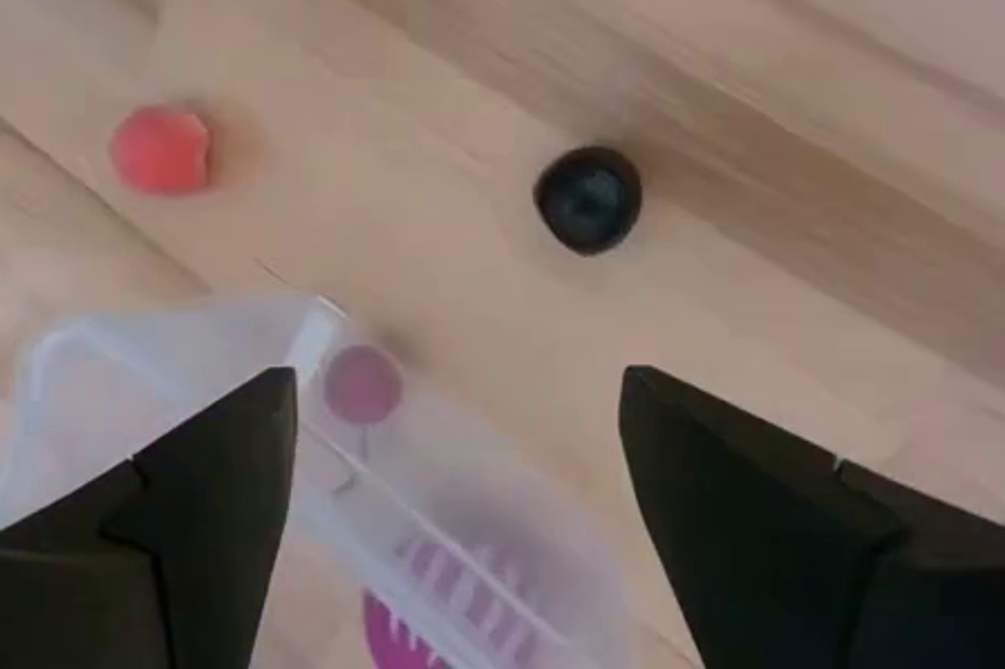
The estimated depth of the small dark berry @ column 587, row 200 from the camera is 6.9 inches.
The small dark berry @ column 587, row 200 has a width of 1.0 inches.
